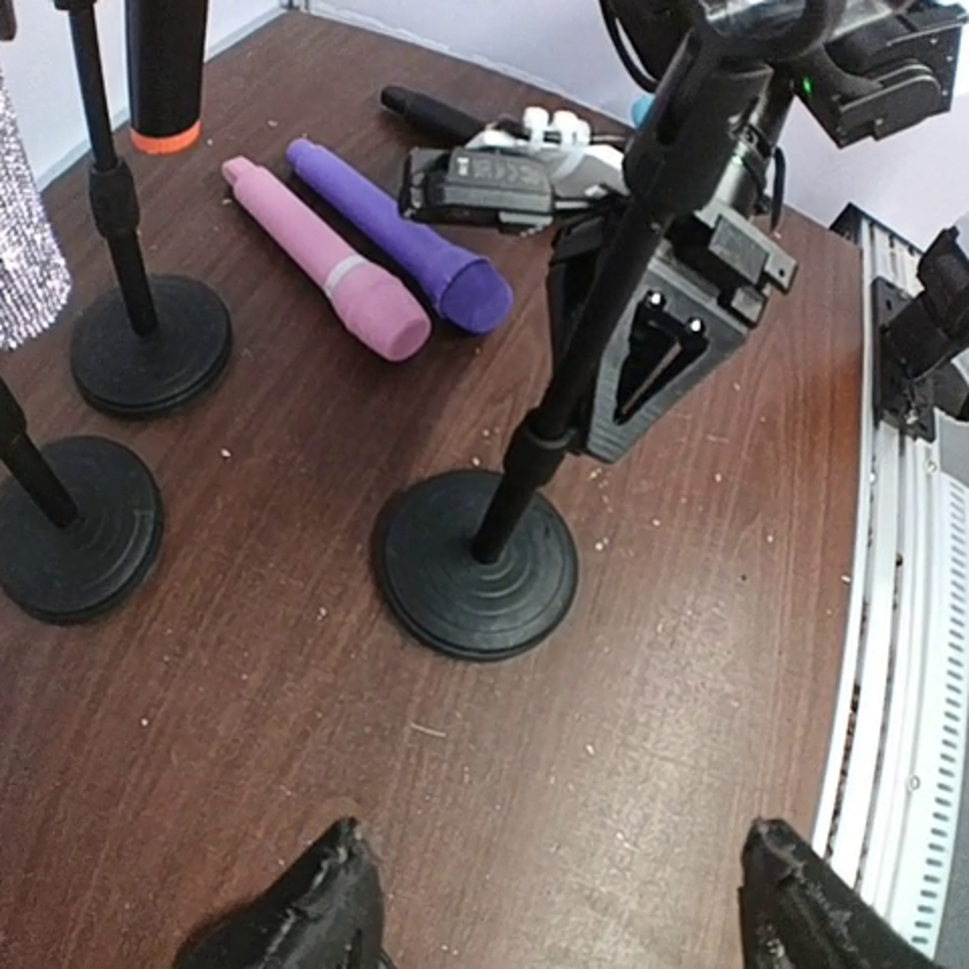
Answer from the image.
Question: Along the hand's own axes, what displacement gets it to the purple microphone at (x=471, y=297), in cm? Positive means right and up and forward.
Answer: (-5.9, 3.4, 37.9)

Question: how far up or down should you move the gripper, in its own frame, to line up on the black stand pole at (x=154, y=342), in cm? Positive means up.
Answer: 2.9

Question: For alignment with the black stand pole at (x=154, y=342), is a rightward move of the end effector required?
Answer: No.

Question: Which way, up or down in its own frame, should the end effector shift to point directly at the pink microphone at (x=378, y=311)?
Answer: up

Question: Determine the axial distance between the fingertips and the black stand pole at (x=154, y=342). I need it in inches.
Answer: 11.9

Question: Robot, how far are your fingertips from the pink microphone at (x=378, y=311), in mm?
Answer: 363

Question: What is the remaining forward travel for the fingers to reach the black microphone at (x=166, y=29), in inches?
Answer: 7.0

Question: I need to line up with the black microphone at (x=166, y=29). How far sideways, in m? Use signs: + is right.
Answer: -0.150

